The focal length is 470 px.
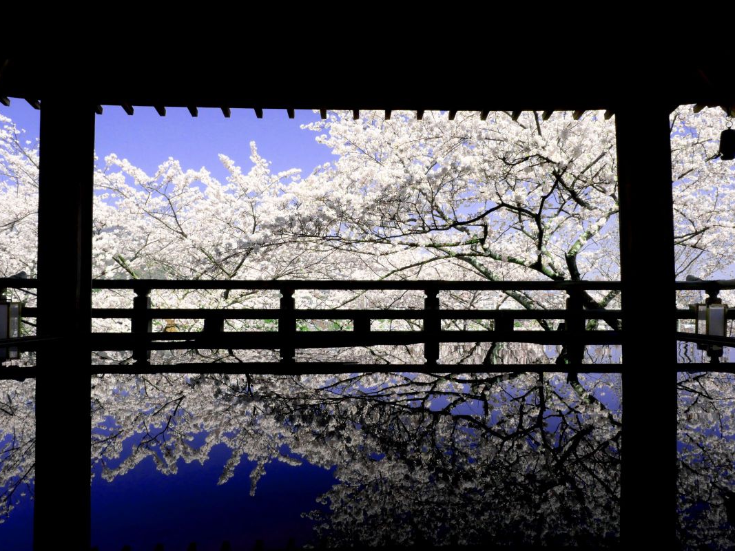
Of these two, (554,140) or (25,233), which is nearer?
(554,140)

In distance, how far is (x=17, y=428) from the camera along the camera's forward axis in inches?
100

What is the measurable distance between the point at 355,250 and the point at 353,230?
35 cm

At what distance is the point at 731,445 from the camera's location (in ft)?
7.28

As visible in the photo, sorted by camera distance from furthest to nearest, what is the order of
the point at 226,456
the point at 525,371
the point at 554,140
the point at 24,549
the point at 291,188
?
1. the point at 291,188
2. the point at 554,140
3. the point at 525,371
4. the point at 226,456
5. the point at 24,549

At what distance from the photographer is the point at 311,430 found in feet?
8.19

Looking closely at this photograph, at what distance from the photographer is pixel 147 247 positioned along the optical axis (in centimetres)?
958

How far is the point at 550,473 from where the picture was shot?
1.91 metres

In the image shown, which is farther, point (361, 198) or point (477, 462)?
point (361, 198)

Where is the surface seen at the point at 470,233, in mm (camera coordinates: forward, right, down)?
(7530, 1663, -686)

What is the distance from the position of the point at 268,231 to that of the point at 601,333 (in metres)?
4.90

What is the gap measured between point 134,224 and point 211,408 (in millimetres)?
7706

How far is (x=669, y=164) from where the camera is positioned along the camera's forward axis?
112 inches

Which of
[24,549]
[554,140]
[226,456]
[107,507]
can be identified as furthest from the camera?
[554,140]

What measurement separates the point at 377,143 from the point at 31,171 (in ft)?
23.1

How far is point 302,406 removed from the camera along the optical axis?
2.98 metres

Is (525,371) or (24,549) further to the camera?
(525,371)

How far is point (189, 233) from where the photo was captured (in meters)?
9.18

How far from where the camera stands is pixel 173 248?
9.57 meters

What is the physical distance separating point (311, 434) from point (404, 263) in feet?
20.7

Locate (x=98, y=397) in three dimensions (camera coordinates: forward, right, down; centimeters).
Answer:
(320, -183, 83)

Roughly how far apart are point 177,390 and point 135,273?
7.05 meters

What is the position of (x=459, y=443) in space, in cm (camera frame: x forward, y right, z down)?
(228, 45, 82)
